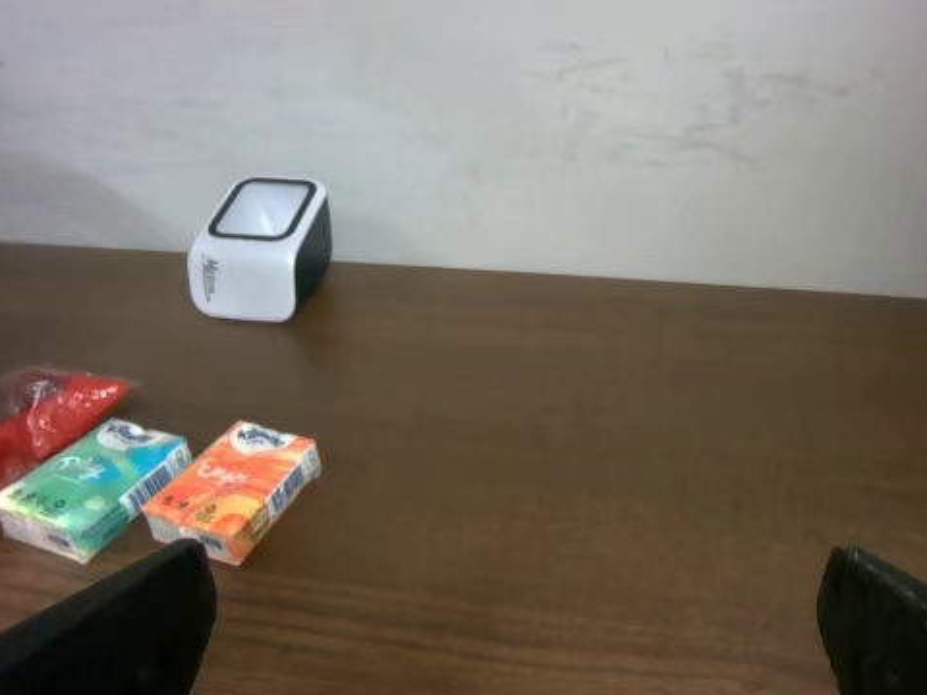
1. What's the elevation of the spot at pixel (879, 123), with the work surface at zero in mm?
approximately 161 mm
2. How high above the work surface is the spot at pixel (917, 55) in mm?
approximately 216 mm
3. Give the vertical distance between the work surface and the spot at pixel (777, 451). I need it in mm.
approximately 0 mm
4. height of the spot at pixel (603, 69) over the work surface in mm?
approximately 192 mm
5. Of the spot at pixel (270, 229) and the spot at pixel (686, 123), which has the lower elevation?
the spot at pixel (270, 229)
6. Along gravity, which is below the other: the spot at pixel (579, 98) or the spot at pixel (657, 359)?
the spot at pixel (657, 359)
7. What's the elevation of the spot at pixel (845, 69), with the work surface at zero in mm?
approximately 202 mm
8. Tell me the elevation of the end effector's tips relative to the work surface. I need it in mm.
approximately 169 mm
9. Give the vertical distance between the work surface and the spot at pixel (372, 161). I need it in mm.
approximately 102 mm
